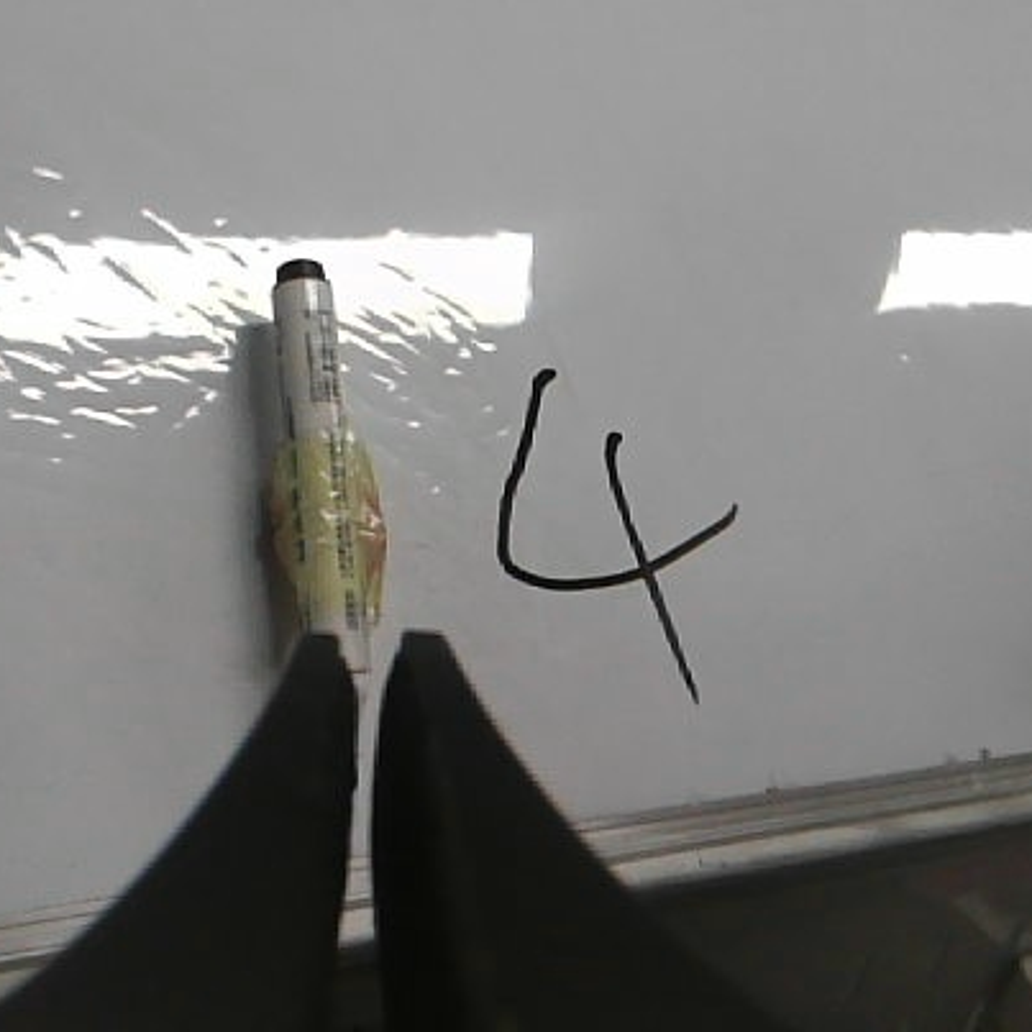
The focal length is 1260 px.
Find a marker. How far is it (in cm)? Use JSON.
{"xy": [326, 495], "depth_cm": 30.5}
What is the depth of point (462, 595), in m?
0.335
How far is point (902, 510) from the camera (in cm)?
39.7
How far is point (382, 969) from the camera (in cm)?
11.8
